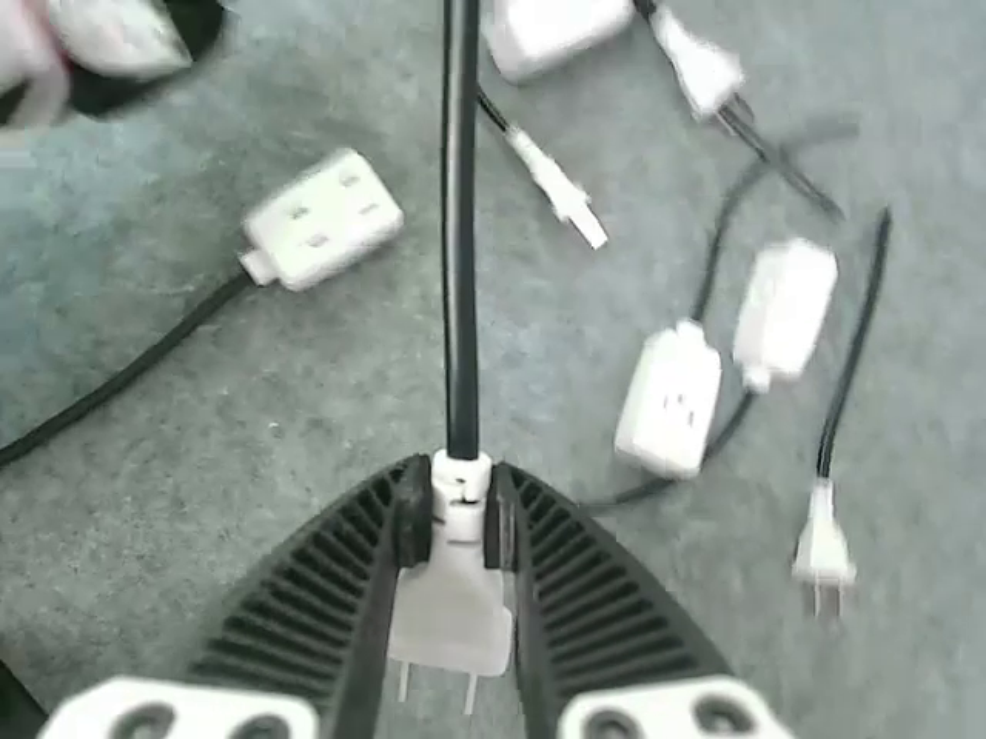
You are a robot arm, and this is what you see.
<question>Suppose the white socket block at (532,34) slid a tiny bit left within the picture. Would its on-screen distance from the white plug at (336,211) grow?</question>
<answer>no</answer>
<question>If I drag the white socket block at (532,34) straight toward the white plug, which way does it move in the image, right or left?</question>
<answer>left</answer>
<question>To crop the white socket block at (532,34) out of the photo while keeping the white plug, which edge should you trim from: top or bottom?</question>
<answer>top</answer>
